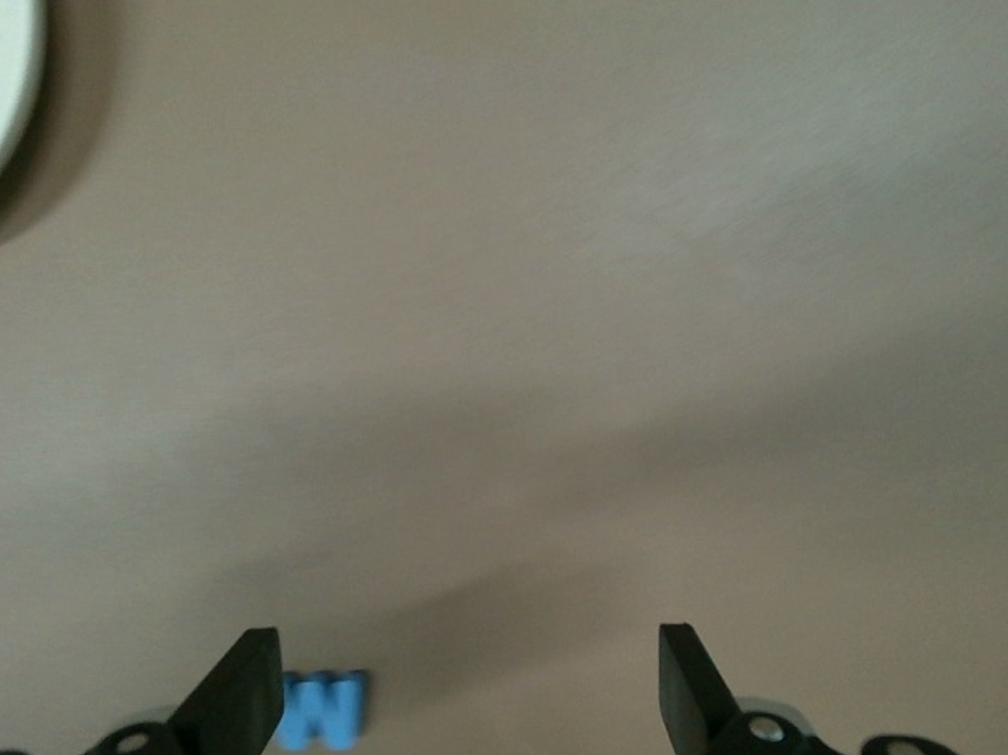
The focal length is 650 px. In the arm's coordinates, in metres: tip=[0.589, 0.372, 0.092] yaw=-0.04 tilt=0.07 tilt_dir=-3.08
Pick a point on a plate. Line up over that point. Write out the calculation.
Plate: at (14, 100)
Spot straight below the gripper: (501, 519)
Error right in the picture ≈ -0.172 m
Error up in the picture ≈ 0.160 m
Picture right, in the arm's axes = (cos(yaw), sin(yaw)) = (cos(-0.04), sin(-0.04)) = (0.999, -0.040)
Picture up, in the arm's axes = (-sin(yaw), cos(yaw)) = (0.040, 0.999)
Move = error right × picture right + error up × picture up = -0.172 × (0.999, -0.040) + 0.160 × (0.040, 0.999) = (-0.165, 0.167) m
Goal = tip + move = (0.589, 0.372) + (-0.165, 0.167) = (0.424, 0.539) m
Length of the move = √((-0.165)² + 0.167²) = 0.235 m
Lined up already (within 0.02 m)? 0.235 ≥ 0.02, so no
